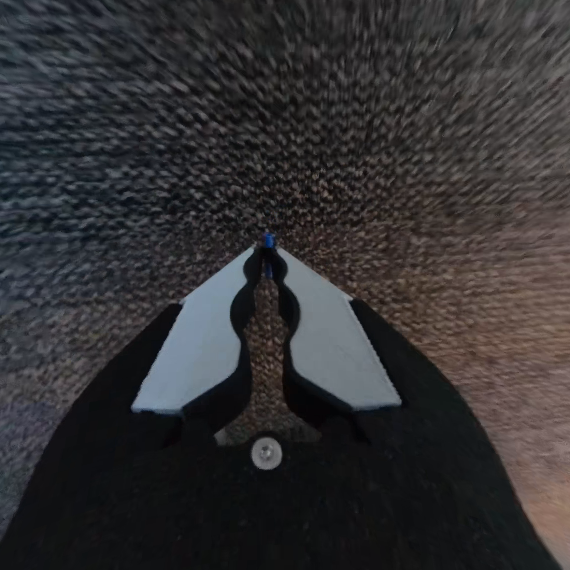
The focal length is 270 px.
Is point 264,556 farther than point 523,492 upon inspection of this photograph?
No

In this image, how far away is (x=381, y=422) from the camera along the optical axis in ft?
0.208

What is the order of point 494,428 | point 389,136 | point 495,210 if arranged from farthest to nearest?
point 494,428 → point 495,210 → point 389,136

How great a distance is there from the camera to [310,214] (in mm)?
201

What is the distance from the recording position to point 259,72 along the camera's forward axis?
0.163 meters

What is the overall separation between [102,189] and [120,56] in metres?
0.076

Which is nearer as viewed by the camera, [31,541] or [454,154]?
[31,541]

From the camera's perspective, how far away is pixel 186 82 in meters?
0.158

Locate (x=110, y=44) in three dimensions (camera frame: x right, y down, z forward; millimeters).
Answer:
(-99, -136, 145)

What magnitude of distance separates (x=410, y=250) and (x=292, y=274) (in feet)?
0.491

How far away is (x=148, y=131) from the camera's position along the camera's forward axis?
164 millimetres

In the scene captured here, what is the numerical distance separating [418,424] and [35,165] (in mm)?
234

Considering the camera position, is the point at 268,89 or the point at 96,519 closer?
the point at 96,519

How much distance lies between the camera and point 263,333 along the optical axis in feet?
0.760

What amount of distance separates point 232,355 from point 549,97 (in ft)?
0.900

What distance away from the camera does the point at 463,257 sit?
23.5 cm

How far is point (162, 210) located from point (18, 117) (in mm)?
92

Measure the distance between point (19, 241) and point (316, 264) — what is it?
208 millimetres

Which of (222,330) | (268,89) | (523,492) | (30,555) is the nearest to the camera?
(30,555)

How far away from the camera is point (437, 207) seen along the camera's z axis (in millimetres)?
215

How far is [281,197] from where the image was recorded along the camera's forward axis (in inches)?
7.60

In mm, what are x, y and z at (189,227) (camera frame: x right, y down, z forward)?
(-68, -41, 190)

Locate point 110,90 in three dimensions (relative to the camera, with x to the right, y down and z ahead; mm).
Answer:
(-103, -115, 153)
